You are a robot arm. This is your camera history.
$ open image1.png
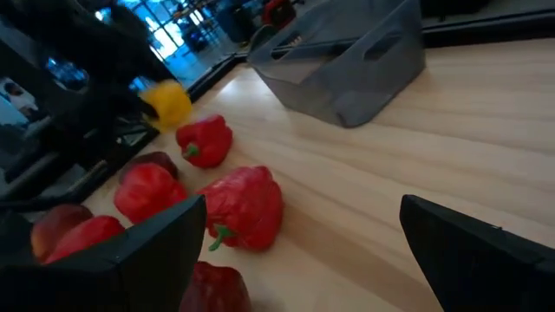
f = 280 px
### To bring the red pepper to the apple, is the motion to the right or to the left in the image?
left

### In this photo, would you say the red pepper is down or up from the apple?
up

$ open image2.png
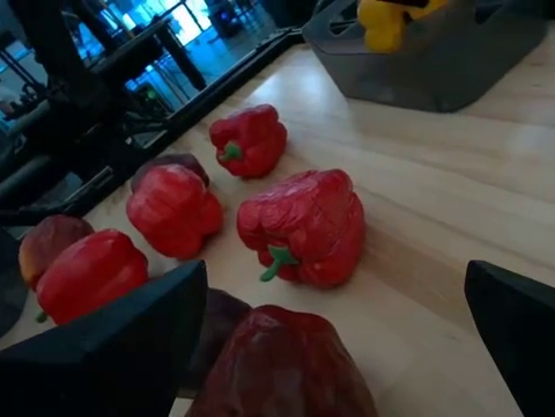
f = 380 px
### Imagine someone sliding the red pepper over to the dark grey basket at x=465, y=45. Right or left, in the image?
right

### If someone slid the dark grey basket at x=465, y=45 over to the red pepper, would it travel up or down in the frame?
down

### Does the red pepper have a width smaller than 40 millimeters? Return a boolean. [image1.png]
false

